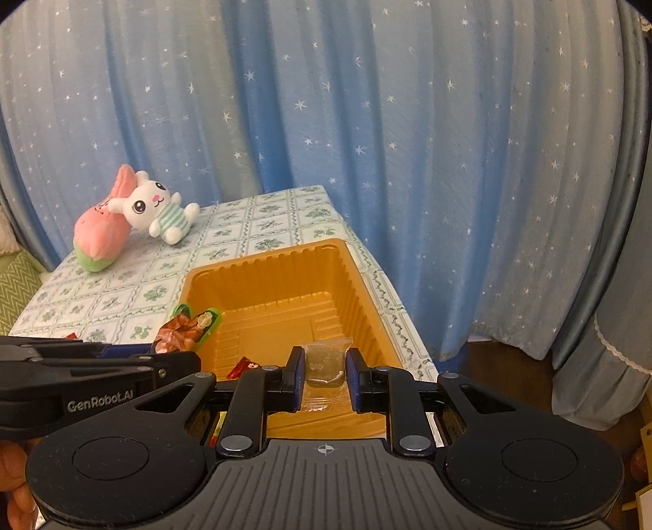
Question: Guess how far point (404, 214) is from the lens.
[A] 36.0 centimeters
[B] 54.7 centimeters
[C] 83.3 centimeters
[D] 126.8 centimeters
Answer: C

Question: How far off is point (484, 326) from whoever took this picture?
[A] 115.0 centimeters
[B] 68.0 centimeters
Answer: A

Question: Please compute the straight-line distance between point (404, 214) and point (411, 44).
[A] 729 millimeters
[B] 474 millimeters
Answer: B

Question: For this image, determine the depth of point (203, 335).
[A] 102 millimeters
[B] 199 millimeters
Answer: B

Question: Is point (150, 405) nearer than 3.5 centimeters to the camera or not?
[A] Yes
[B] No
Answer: B

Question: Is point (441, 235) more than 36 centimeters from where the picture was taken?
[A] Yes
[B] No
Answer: A

